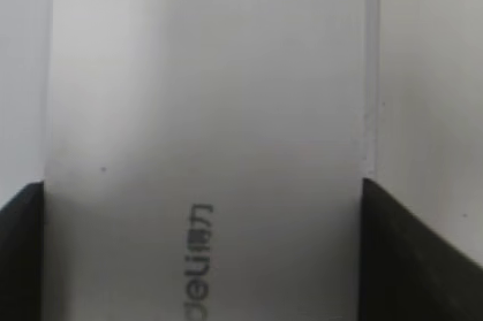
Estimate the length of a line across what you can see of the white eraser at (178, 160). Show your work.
Actual span ≈ 5.8 cm
Opposite edges: (48, 157), (360, 165)
Apparent span = √((360 − 48)² + (165 − 157)²) = 312 px
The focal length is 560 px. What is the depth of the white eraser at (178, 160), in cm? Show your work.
Depth = focal length × actual span / apparent span = 560 × 5.8 / 312 = 10.4 cm
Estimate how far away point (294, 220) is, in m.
0.103
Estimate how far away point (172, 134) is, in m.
0.104
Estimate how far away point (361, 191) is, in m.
0.110
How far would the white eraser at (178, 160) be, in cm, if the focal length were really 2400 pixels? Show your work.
Depth = focal length × actual span / apparent span = 2400 × 5.8 / 312 = 44.6 cm
